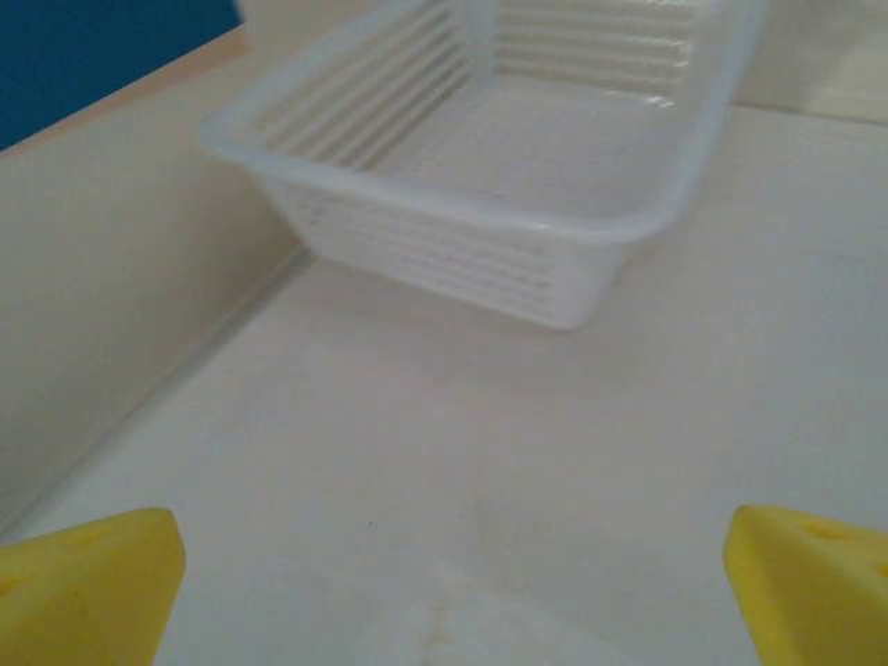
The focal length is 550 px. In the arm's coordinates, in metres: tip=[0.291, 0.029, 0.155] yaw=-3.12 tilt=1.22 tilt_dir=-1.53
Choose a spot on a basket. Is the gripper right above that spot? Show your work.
Basket: pixel (482, 151)
Going straight down, the gripper lands: below the image
Gap right in the image ≈ 0.020 m
Gap up in the image ≈ 0.373 m
Image right, in the arm's axes = (cos(yaw), sin(yaw)) = (cos(-3.12), sin(-3.12)) = (-1.000, -0.022)
Image up, in the arm's axes = (-sin(yaw), cos(yaw)) = (0.022, -1.000)
Move = gap right × image right + gap up × image up = 0.020 × (-1.000, -0.022) + 0.373 × (0.022, -1.000) = (-0.012, -0.373) m
New position = tip + move = (0.291, 0.029) + (-0.012, -0.373) = (0.279, -0.344) m
Length of the move = √((-0.012)² + (-0.373)²) = 0.373 m
Lined up (within 0.02 m)? 0.373 ≥ 0.02, so no
